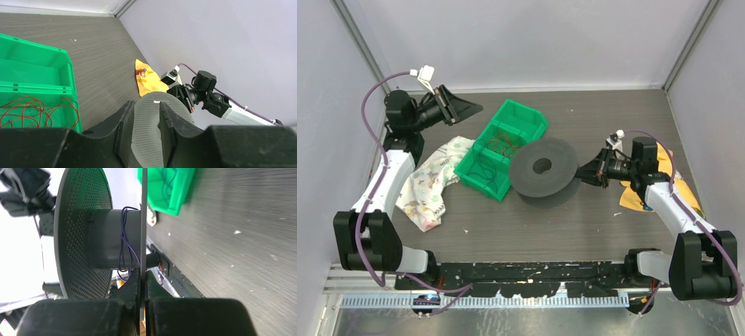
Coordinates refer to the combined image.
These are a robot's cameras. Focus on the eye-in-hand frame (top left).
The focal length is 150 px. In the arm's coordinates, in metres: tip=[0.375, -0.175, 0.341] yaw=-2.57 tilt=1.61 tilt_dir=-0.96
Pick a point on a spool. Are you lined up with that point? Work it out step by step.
Spool: pixel (148, 115)
Spot straight below the gripper: (37, 167)
Offset right in the picture ≈ 0.128 m
Offset up in the picture ≈ 0.095 m
Picture right, in the arm's axes = (cos(yaw), sin(yaw)) = (cos(-2.57), sin(-2.57)) = (-0.841, -0.541)
Picture up, in the arm's axes = (-sin(yaw), cos(yaw)) = (0.541, -0.841)
Move = offset right × picture right + offset up × picture up = 0.128 × (-0.841, -0.541) + 0.095 × (0.541, -0.841) = (-0.056, -0.149) m
New position = tip + move = (0.375, -0.175) + (-0.056, -0.149) = (0.319, -0.324) m
Length of the move = √((-0.056)² + (-0.149)²) = 0.159 m
Lined up (within 0.02 m)? 0.159 ≥ 0.02, so no
